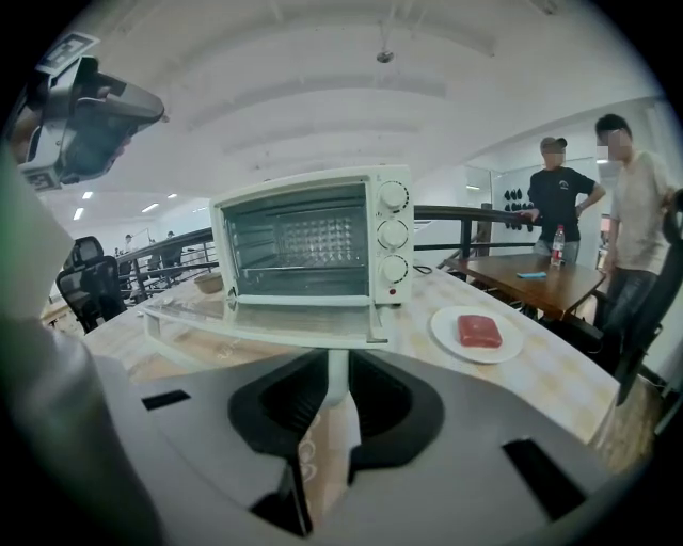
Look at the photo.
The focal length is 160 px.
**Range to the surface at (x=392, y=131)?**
About 3.32 m

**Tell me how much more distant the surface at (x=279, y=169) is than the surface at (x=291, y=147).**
About 0.81 m

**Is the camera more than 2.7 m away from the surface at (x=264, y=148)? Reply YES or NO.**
YES

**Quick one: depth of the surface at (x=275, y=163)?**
About 4.30 m

